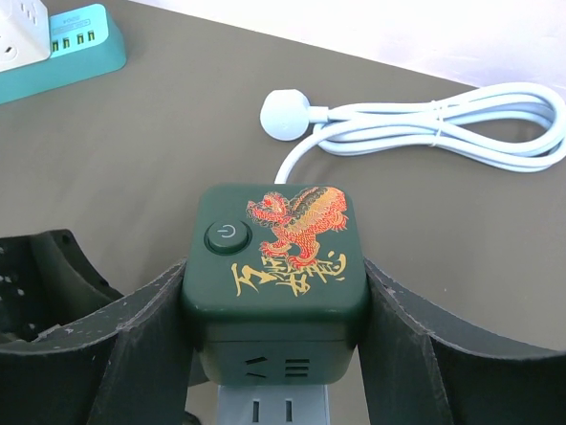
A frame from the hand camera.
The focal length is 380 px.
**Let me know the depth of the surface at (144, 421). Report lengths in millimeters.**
Looks like 86 mm.

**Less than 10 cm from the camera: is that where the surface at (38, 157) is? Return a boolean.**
false

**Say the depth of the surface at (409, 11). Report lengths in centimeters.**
It's roughly 26.1 cm from the lens.

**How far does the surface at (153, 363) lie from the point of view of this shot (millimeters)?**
The camera is 91 mm from the surface at (153, 363).

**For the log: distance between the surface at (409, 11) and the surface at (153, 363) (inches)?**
approx 10.8 in

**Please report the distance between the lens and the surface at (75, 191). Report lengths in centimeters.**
29.3 cm or so.

